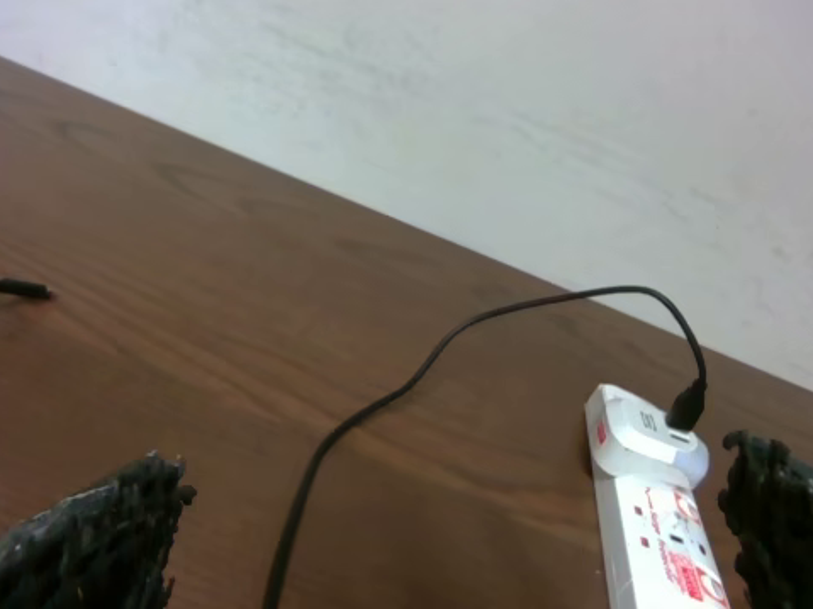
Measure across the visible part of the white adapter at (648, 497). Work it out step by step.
Actual size ≈ 5.7 cm
Edges: (598, 504), (691, 492)
Size in the image = sqrt((691 - 598)^2 + (504 - 492)^2) = 94 px
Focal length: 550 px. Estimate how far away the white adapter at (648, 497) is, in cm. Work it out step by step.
Depth = focal length * actual size / size in the image = 550 * 5.7 / 94 = 33.4 cm
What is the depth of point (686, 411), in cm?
34.7
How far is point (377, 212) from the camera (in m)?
0.610
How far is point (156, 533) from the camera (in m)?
0.088
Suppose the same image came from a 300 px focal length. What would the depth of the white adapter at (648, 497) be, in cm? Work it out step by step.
Depth = focal length * actual size / size in the image = 300 * 5.7 / 94 = 18.2 cm
